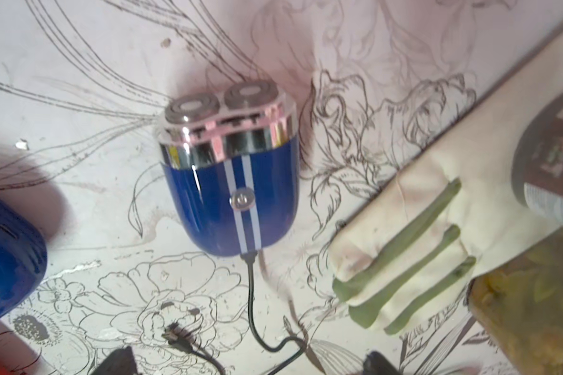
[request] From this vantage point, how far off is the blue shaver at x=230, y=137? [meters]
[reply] about 0.116 m
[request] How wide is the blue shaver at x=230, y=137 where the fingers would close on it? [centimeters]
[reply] about 5.3 cm
